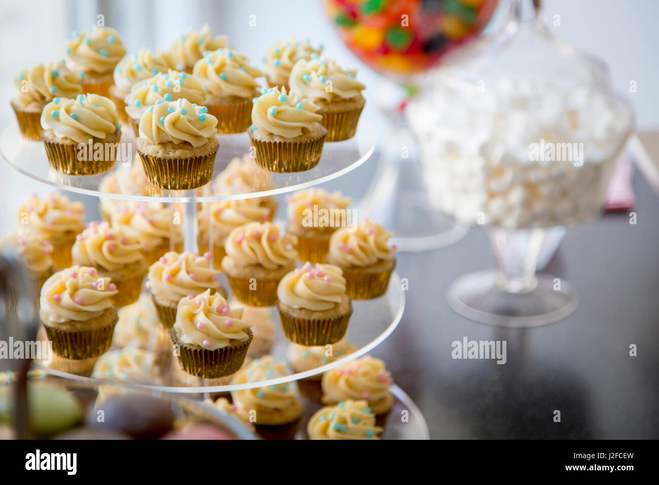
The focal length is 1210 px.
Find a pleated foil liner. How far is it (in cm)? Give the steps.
Pixel: (211, 358)
Edge pixels: (178, 358), (244, 357)
Size in the image = √((244 − 178)² + (358 − 357)²) = 66 px
Actual size ≈ 3.8 cm
Depth = focal length × actual size / size in the image = 1210 × 3.8 / 66 = 69.7 cm
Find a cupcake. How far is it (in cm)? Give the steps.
Pixel: (78, 313)
Edge pixels: (73, 266), (83, 358)
Size in the image = √((83 − 73)² + (358 − 266)²) = 93 px
Actual size ≈ 5.5 cm
Depth = focal length × actual size / size in the image = 1210 × 5.5 / 93 = 71.6 cm
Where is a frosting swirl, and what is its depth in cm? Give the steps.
Pixel: (162, 92)
Edge pixels: (124, 101), (200, 82)
Size in the image = √((200 − 124)² + (101 − 82)²) = 78 px
Actual size ≈ 4.7 cm
Depth = focal length × actual size / size in the image = 1210 × 4.7 / 78 = 72.9 cm
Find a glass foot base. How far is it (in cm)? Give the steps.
Pixel: (511, 305)
Edge pixels: (446, 296), (577, 304)
Size in the image = √((577 − 446)² + (304 − 296)²) = 131 px
Actual size ≈ 9.4 cm
Depth = focal length × actual size / size in the image = 1210 × 9.4 / 131 = 86.8 cm
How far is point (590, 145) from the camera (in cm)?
67.5
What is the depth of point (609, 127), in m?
0.676
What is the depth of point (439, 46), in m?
0.825
